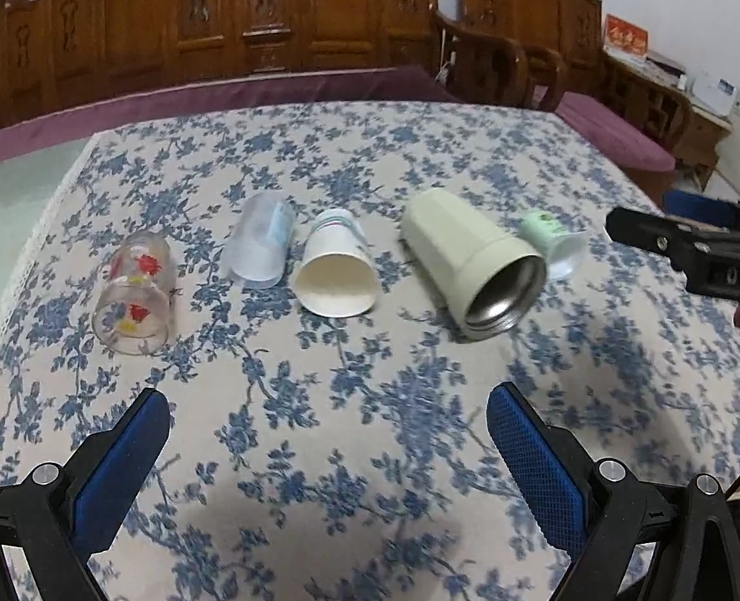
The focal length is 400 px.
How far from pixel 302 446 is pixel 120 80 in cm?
138.4

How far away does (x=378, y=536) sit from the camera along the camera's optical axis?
0.752 feet

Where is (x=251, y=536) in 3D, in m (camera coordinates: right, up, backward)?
(-0.073, -0.157, -0.219)

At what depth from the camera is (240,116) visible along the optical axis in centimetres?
61.6

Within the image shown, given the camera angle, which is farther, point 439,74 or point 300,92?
point 439,74

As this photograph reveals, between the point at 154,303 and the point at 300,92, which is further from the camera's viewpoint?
the point at 300,92

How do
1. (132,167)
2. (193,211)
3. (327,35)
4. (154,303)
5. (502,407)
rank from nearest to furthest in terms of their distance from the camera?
(502,407), (154,303), (193,211), (132,167), (327,35)

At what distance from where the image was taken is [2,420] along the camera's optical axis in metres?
0.22

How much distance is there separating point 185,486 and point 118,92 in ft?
4.51

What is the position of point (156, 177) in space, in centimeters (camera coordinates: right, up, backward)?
(-29.4, 17.0, -47.2)

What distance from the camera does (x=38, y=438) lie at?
226 millimetres

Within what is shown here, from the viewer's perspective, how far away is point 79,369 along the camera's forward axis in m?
0.28

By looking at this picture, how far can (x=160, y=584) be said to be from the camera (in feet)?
0.60

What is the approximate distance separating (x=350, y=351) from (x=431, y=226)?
13.1 centimetres

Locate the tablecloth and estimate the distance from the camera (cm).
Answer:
(331, 483), 25.1 cm

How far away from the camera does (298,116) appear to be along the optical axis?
62.8 centimetres

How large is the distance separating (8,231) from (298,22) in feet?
3.63

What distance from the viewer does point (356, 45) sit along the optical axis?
1.14 metres
